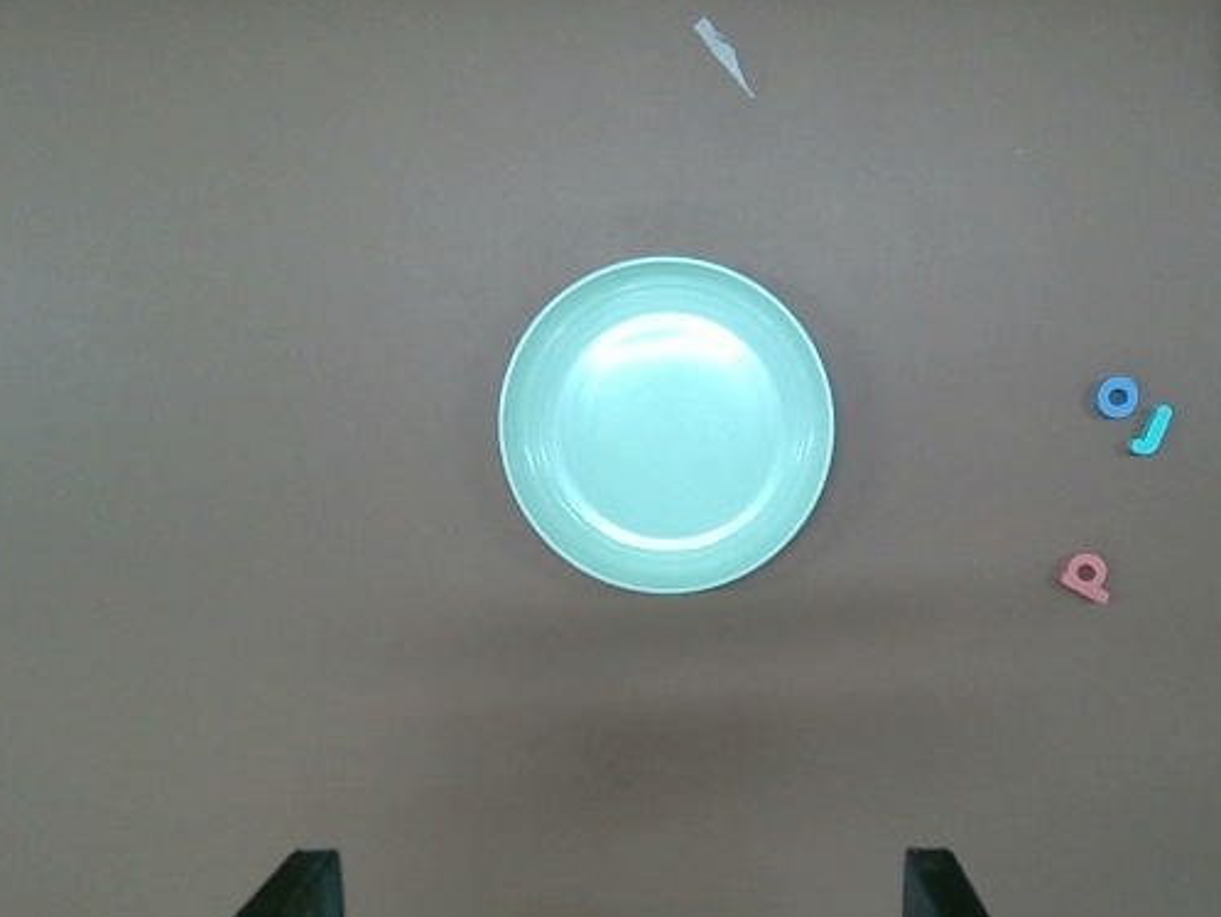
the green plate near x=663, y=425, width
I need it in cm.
Roughly 20 cm.
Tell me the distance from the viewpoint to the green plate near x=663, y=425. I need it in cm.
Roughly 58 cm.
